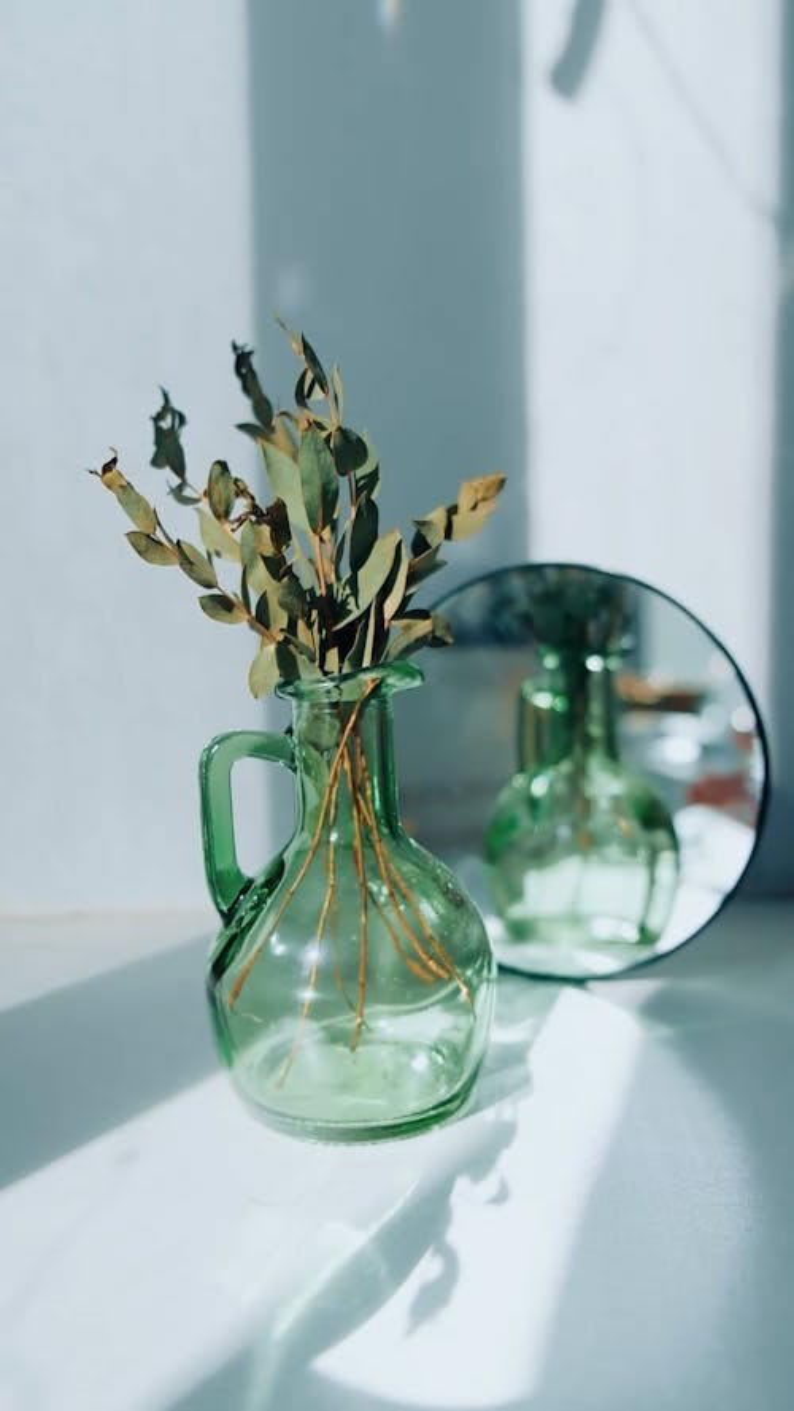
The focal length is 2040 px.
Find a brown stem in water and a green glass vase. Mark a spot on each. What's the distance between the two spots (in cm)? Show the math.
Brown stem in water: pixel (313, 840), depth ≈ 73.7 cm
Green glass vase: pixel (343, 934), depth ≈ 72.5 cm
Gap in the image plane ≈ 3.4 cm
Depth gap = 73.7 − 72.5 = 1.2 cm
Total distance = √(gap in the image plane² + depth gap²) = √(3.4² + 1.2²) = 3.6 cm
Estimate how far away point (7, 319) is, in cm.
98.4
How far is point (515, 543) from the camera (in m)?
0.979
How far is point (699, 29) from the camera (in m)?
0.938
